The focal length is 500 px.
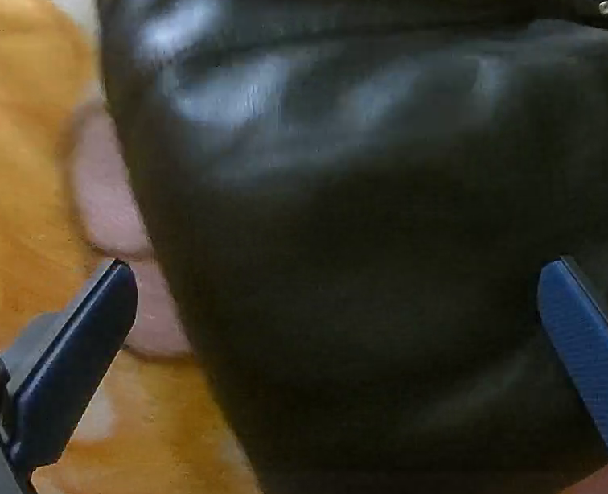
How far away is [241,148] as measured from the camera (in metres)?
0.13

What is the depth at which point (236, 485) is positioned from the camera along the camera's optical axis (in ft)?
0.56

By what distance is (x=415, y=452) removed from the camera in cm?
11.1

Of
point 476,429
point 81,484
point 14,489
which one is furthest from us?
point 81,484

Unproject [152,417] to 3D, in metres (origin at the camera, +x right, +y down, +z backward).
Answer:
(-0.056, 0.067, -0.174)

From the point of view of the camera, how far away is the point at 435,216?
4.98 inches

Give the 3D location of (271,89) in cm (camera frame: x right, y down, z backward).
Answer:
(-1.0, -4.4, -13.5)

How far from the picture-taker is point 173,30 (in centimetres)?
14.7

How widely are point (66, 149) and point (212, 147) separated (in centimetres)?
12.1

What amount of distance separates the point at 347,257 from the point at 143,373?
0.10m

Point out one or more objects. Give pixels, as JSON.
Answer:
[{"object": "black leather jacket", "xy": [416, 140]}]

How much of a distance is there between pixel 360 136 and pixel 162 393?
0.397 feet

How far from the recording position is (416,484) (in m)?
0.11

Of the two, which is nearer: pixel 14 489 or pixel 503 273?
pixel 14 489

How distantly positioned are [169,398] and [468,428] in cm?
11.2

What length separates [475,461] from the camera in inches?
4.35

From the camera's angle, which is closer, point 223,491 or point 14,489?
point 14,489

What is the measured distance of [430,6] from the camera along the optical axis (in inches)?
6.28
